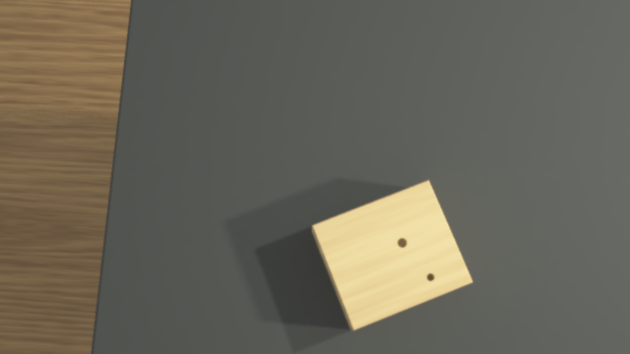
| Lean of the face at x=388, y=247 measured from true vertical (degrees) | 90 |
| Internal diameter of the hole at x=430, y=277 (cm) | 0.4 |
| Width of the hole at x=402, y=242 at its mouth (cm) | 0.5 |
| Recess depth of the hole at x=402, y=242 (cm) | 0.6 |
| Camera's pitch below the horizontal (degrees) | 78 |
